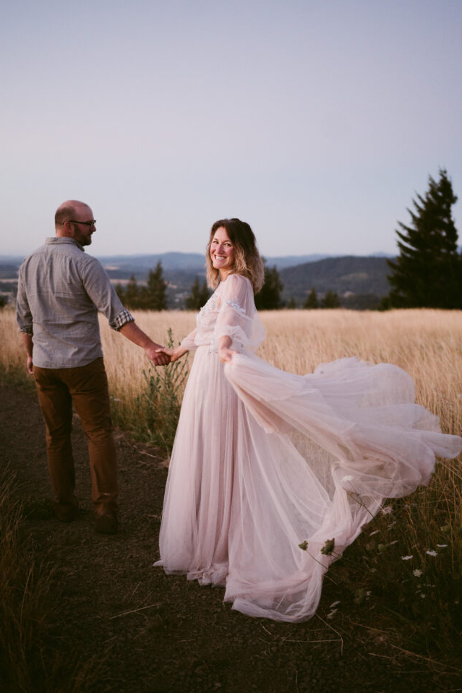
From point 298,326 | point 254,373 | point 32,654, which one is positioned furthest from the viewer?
point 298,326

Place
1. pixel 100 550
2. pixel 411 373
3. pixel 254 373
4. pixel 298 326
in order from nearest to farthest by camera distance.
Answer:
pixel 254 373
pixel 100 550
pixel 411 373
pixel 298 326

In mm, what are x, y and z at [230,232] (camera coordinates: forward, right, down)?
(3510, -5, -795)

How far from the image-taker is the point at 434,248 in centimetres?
4078

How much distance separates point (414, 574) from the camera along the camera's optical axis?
2.83 m

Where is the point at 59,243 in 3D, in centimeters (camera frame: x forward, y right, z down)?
(389, -132, -80)

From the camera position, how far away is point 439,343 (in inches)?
373

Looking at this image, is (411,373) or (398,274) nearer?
(411,373)

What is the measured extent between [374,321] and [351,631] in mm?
14653

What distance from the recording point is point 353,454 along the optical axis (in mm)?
3177

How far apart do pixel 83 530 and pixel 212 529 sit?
4.10 ft

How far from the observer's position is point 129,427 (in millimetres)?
6837

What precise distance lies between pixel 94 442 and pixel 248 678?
2.13 meters

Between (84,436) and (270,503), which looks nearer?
(270,503)

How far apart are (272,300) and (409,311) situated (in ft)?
65.0

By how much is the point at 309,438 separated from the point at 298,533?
60cm

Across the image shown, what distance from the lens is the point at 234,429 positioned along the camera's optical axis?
3517 mm

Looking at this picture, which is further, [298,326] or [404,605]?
[298,326]

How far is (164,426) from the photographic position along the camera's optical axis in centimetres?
632

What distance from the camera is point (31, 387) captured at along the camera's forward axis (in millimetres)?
9260

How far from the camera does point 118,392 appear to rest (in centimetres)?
777

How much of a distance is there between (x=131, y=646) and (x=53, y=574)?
3.04 feet

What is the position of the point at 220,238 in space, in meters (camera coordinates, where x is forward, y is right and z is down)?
(3.53, -0.07, -0.75)
